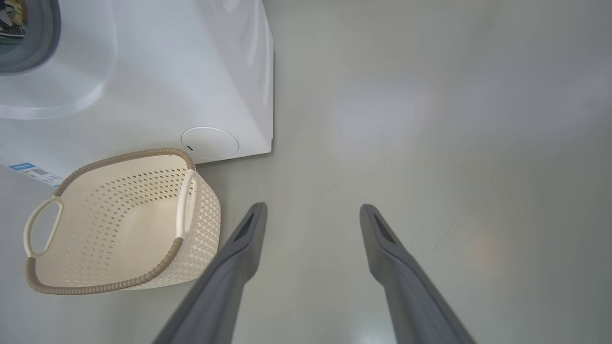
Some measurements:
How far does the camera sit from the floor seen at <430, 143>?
Looks like 47 centimeters.

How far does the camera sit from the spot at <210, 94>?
Looks like 36 centimeters.

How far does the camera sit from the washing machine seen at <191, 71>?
Looks like 32 centimeters.

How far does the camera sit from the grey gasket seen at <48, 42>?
Looks like 28 centimeters.

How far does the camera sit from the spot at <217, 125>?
Looks like 42 centimeters.

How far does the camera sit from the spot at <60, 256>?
Looks like 38 centimeters.

